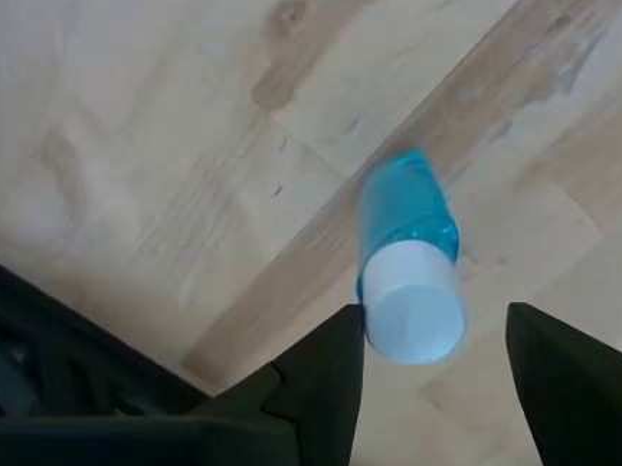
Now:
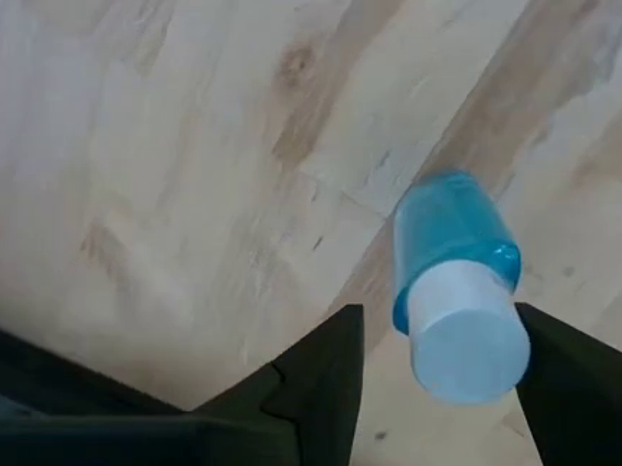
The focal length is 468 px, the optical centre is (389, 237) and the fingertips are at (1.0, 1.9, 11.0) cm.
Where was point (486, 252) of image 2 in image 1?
[436, 231]
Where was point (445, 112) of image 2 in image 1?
[418, 92]
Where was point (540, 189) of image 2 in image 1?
[490, 180]
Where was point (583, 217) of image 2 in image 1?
[524, 213]
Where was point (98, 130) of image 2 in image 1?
[75, 34]
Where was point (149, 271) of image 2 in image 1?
[101, 189]
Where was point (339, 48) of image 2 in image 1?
[331, 9]
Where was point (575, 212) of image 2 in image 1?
[517, 207]
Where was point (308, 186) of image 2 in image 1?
[278, 135]
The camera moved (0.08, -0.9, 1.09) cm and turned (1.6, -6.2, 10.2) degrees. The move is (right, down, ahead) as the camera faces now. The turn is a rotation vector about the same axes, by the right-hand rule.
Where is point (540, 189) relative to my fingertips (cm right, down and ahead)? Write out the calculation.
Match in image 1: (490, 180)
Lens distortion: small
Corrected for the turn = (490, 180) rotated by (-1.6, 6.2, -10.2) degrees = (533, 170)
Parallax in y = 170 - 189 = -19 px
Pixels from centre = 170 - 237 = -67 px
Depth = (focal length · move down - pixels from centre · move ahead) / parallax = (468 · (-0.9) - (-67) · 1.09) / (-19) = (-421.2 - (-73.03)) / (-19) = -348.17 / (-19) = 18.3 cm
Right of the camera = (x - centre x) · depth / focal length = (540 - 389) · 18.3 / 468 = 5.9 cm
Down from the camera = (y - centre y) · depth / focal length = (189 - 237) · 18.3 / 468 = -1.9 cm
Offset = (right, down, depth) - fingertips = (5.9, -1.9, 18.3) - (1.0, 1.9, 11.0) = (4.9, -3.8, 7.3) cm
Between the fingers? no
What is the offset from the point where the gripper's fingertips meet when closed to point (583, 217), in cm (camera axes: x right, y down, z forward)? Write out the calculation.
Match in image 1: (524, 213)
Lens distortion: small
Corrected for the turn = (524, 213) rotated by (-1.6, 6.2, -10.2) degrees = (575, 196)
Parallax in y = 196 - 217 = -21 px
Pixels from centre = 196 - 237 = -41 px
Depth = (focal length · move down - pixels from centre · move ahead) / parallax = (468 · (-0.9) - (-41) · 1.09) / (-21) = (-421.2 - (-44.69)) / (-21) = -376.51 / (-21) = 17.9 cm
Right of the camera = (x - centre x) · depth / focal length = (583 - 389) · 17.9 / 468 = 7.4 cm
Down from the camera = (y - centre y) · depth / focal length = (217 - 237) · 17.9 / 468 = -0.8 cm
Offset = (right, down, depth) - fingertips = (7.4, -0.8, 17.9) - (1.0, 1.9, 11.0) = (6.4, -2.7, 6.9) cm
Between the fingers? no
